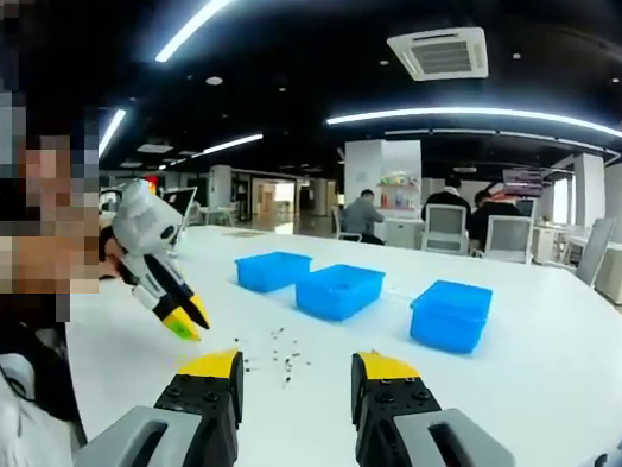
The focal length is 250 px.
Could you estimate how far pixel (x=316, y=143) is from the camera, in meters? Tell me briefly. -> The camera sees pixel (x=316, y=143) at a depth of 4.605m.
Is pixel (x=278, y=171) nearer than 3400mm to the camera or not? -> nope
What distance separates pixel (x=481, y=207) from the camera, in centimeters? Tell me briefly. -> The estimated depth of pixel (x=481, y=207) from the camera is 188.1cm.
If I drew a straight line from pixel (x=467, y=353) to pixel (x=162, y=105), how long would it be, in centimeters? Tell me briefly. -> In the real scene, pixel (x=467, y=353) and pixel (x=162, y=105) are separated by 458.8cm, point to point.
